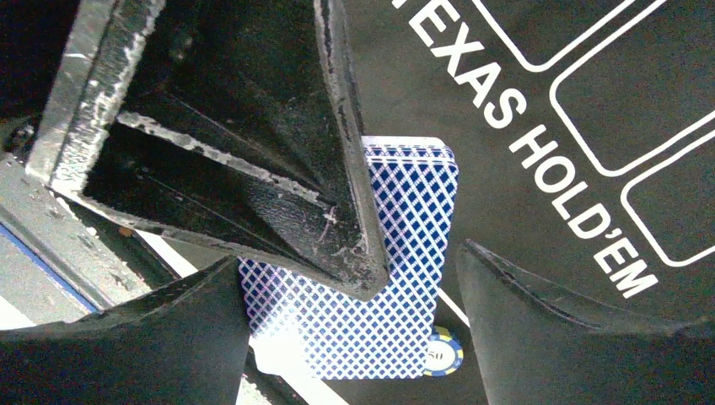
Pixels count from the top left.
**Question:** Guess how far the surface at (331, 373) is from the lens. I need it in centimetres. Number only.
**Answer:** 12.5

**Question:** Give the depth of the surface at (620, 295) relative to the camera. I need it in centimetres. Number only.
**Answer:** 24.1

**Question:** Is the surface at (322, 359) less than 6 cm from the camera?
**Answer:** nope

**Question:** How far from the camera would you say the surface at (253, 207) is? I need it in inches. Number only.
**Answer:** 3.7

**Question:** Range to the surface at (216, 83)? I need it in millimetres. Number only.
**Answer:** 77

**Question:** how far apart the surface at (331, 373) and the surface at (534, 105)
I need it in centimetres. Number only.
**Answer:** 17.3

